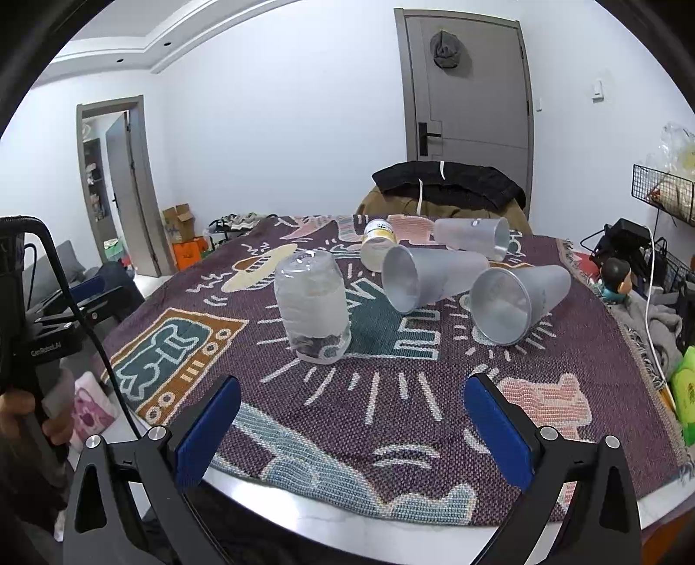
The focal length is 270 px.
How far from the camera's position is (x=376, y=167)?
170.8 centimetres

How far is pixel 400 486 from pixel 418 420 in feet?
0.210

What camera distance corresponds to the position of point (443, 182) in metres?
0.751

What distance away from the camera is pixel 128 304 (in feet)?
0.538

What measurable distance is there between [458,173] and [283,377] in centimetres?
78.4

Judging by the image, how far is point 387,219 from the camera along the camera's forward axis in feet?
2.019

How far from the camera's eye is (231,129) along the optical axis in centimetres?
175.4

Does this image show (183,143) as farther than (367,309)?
Yes

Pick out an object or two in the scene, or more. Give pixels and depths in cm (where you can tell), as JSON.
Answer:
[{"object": "dark jacket", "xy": [448, 183], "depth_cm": 74.4}, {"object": "clear ribbed plastic cup", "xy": [314, 304]}, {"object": "table", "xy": [330, 517], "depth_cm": 14.1}, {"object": "yellow-and-white paper cup", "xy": [379, 249]}]

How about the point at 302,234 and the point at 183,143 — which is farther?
the point at 183,143

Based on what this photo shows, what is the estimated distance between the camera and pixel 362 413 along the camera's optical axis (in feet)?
0.715

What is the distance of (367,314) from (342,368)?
0.326 feet

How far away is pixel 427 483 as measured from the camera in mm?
156

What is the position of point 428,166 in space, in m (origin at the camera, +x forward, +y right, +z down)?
(0.786, 0.256, -0.437)

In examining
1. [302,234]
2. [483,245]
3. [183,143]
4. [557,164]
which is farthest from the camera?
[183,143]

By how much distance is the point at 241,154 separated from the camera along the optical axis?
6.105 ft

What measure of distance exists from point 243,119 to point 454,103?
1.605m

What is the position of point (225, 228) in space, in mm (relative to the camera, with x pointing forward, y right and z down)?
(1979, -1035, -578)
